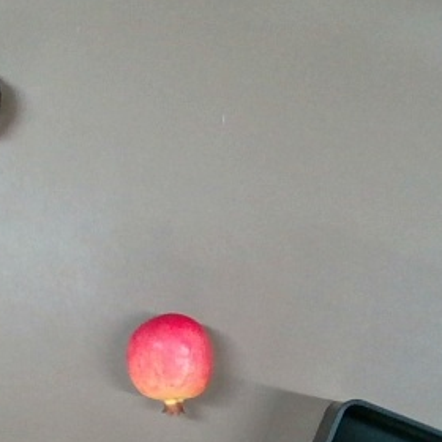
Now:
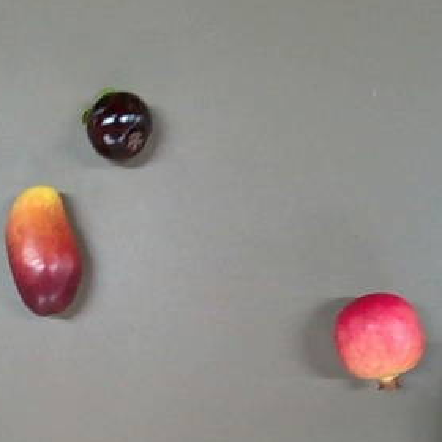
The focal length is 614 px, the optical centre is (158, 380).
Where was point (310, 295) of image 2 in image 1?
[124, 305]
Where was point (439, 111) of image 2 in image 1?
[282, 150]
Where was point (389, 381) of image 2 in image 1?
[171, 404]
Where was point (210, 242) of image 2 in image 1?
[39, 230]
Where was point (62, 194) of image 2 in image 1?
out of view
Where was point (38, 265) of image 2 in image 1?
out of view
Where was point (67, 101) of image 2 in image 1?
out of view
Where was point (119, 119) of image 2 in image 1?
out of view
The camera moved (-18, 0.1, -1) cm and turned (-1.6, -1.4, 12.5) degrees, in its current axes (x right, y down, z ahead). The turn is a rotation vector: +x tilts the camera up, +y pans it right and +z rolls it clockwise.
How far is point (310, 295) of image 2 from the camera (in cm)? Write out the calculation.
In image 1: (124, 305)
Lens distortion: small
Without the rotation = (124, 305) rotated by (1.6, 1.4, -12.5) degrees = (121, 295)
Shift in x = 121 - 310 = -189 px
Pixels from centre = 121 - 158 = -37 px
Depth = (focal length * move right - pixels from centre * move ahead) / shift = (614 * (-18) - (-37) * (-1)) / (-189) = (-11052 - 37) / (-189) = -11089 / (-189) = 58.7 cm
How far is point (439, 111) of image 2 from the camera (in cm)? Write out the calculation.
In image 1: (282, 150)
Lens distortion: small
Without the rotation = (282, 150) rotated by (1.6, 1.4, -12.5) degrees = (244, 106)
Shift in x = 244 - 439 = -195 px
Pixels from centre = 244 - 158 = 86 px
Depth = (focal length * move right - pixels from centre * move ahead) / shift = (614 * (-18) - 86 * (-1)) / (-195) = (-11052 - (-86)) / (-195) = -10966 / (-195) = 56.2 cm
